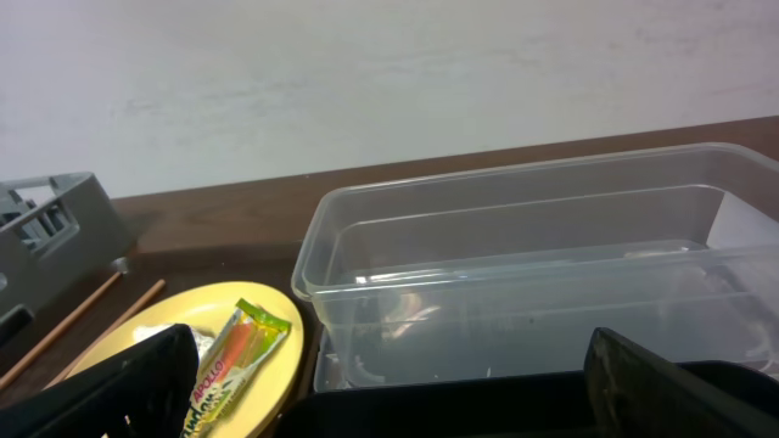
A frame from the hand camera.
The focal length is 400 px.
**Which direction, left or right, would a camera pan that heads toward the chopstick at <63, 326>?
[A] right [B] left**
[B]

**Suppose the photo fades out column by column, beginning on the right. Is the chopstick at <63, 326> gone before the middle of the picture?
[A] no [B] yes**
[A]

